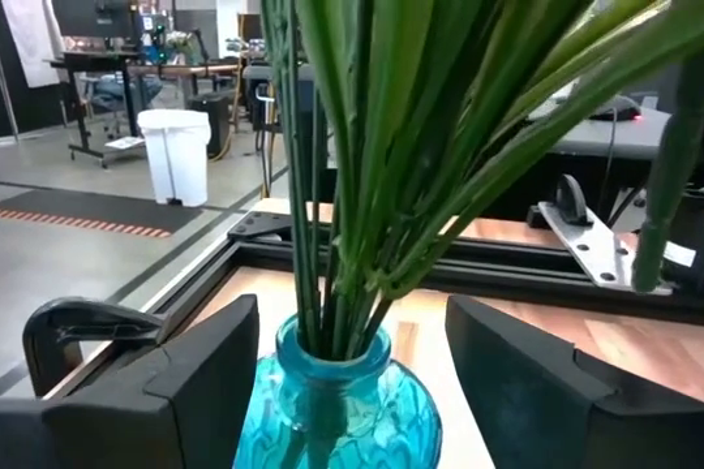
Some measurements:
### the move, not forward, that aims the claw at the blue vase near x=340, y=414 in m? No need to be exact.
0.00 meters to the left and 0.02 meters down

